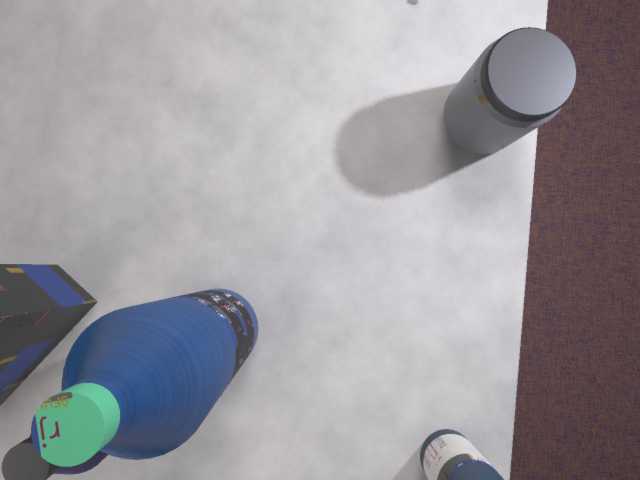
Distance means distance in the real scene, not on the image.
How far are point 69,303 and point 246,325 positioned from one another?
0.18 metres

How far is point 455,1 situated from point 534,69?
18.2cm

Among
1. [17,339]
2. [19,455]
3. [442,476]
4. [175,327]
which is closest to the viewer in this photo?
[175,327]

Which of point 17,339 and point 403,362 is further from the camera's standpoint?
point 403,362

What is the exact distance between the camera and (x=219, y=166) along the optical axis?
511 millimetres

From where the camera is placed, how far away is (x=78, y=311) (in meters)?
0.47

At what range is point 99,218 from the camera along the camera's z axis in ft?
1.66

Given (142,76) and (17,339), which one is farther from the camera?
(142,76)

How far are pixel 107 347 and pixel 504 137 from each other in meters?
0.39

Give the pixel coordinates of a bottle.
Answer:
[145, 377]

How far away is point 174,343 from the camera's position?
254 mm

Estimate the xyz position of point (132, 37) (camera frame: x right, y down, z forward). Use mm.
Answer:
(-210, -227, 518)

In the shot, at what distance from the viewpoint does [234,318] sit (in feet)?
1.26

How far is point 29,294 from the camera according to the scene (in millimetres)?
401

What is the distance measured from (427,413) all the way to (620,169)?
1257 millimetres

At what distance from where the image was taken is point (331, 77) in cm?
52.0

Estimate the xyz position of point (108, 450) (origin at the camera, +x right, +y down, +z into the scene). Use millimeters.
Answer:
(-106, 105, 231)

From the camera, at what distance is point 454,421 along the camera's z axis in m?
0.50
